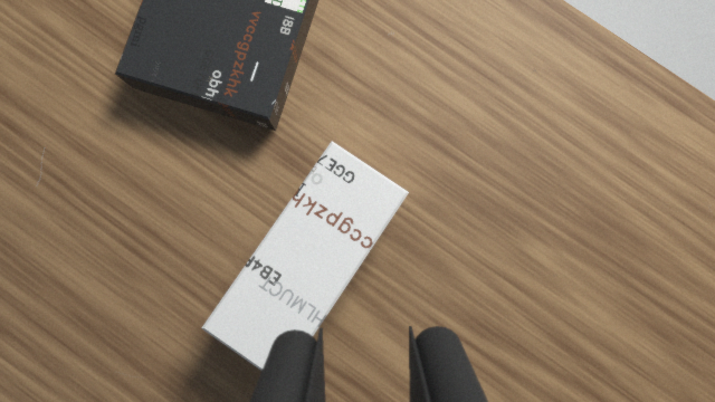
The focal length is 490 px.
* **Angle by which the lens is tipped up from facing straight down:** 6 deg
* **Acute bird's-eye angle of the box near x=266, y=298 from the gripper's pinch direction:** 55 deg
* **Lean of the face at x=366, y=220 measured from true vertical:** 90 deg
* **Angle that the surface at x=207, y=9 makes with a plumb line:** 90 deg
